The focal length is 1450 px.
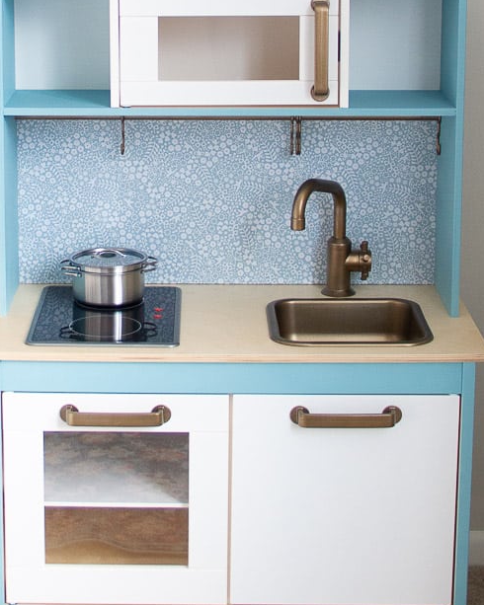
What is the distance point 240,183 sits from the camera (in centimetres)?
282

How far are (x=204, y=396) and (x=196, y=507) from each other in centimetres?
20

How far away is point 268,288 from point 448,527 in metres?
0.59

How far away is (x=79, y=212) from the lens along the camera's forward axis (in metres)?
2.83

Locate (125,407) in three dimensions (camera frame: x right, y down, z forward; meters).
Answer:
(-0.20, 0.18, 2.49)

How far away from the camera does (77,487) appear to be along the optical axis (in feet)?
8.31

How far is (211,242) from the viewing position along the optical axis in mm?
2848

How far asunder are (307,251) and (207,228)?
0.20 metres

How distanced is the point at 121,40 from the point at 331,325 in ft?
2.29

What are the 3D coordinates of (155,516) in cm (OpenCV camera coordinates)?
(-15, 37, 254)

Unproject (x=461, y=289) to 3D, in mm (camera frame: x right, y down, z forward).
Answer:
(440, -27, 2922)

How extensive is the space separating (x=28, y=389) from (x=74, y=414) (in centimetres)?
9

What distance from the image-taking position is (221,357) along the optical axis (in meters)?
2.47

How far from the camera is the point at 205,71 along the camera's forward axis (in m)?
2.52

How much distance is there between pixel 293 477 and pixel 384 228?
58 centimetres

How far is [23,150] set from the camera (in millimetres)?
2792

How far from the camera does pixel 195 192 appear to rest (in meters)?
2.82

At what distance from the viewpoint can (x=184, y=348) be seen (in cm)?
249
